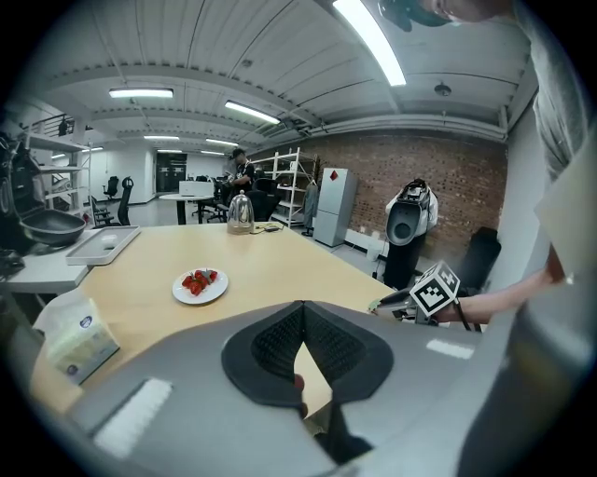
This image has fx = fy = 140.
Report the point-to-point distance between the surface at x=409, y=312 and the surface at x=341, y=196. (Unit: centimetres)

roughly 239 centimeters

Give a pixel on the plate, and its distance along the optical axis in centimetres. Answer NOT_FOUND if you can't see it.

x=200, y=283, 31 centimeters

So how far is the surface at x=381, y=267 from the surface at x=238, y=138? (Unit: centimetres)

roughly 605 centimeters

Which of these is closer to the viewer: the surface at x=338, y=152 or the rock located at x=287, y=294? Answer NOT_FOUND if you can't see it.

NOT_FOUND

